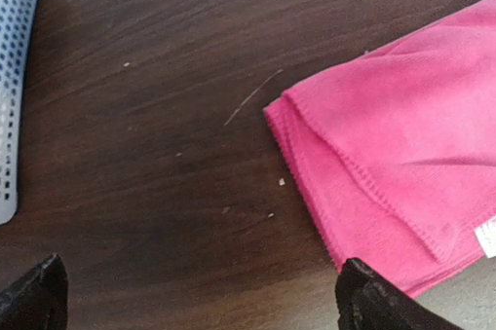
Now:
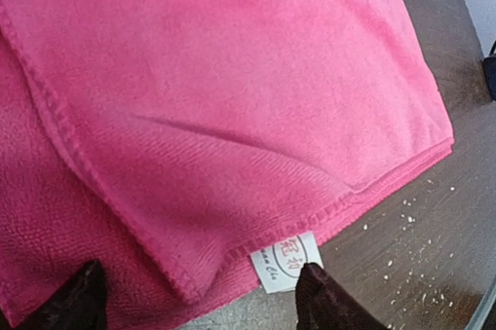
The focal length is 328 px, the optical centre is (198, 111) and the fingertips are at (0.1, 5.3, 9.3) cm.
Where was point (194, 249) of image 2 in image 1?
[442, 231]
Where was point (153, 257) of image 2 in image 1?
[420, 238]
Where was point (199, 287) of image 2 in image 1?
[445, 253]
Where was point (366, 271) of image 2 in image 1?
out of view
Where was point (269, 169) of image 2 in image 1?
[477, 176]
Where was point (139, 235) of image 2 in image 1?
[413, 227]
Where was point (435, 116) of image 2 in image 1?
out of view
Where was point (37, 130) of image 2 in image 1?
[353, 185]
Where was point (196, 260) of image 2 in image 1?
[443, 237]
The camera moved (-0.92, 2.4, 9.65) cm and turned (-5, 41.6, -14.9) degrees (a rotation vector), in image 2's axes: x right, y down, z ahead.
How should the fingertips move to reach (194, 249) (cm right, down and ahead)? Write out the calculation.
Same point in image 1: (442, 231)
Lens distortion: too large to triangulate
Depth ≈ 9.8 cm
Right of the camera ≈ -0.1 cm
Down from the camera ≈ 4.4 cm
Offset = (right, down, depth) − fingertips = (-0.1, 4.4, 9.8) − (0.1, 5.3, 9.3) = (-0.2, -0.9, 0.5) cm
Is that point where the fingertips would close? maybe
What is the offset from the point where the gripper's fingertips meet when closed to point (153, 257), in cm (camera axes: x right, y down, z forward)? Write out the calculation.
Same point in image 1: (420, 238)
Lens distortion: too large to triangulate
Depth ≈ 9.0 cm
Right of the camera ≈ -1.3 cm
Down from the camera ≈ 4.3 cm
Offset = (right, down, depth) − fingertips = (-1.3, 4.3, 9.0) − (0.1, 5.3, 9.3) = (-1.4, -1.0, -0.3) cm
Is that point where the fingertips would close? maybe
